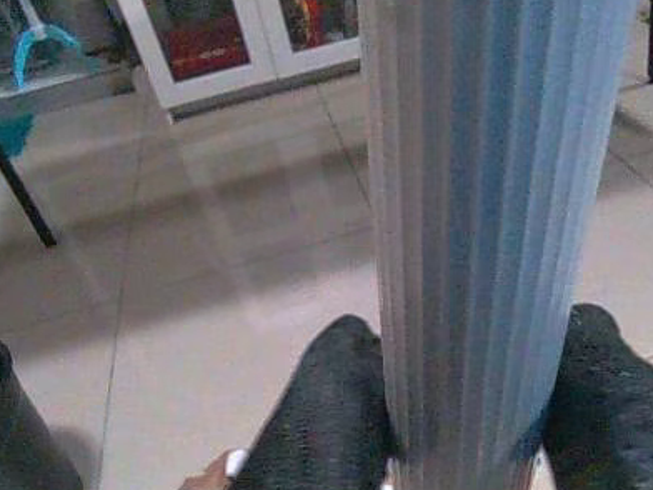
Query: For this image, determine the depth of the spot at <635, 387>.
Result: 7.1 centimeters.
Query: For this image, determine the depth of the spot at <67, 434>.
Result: 108.9 centimeters.
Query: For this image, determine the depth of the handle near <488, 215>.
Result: 5.9 centimeters.
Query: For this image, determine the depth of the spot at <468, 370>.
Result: 7.0 centimeters.
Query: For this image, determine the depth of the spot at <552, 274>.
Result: 6.4 centimeters.
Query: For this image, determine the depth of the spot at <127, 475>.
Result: 99.2 centimeters.
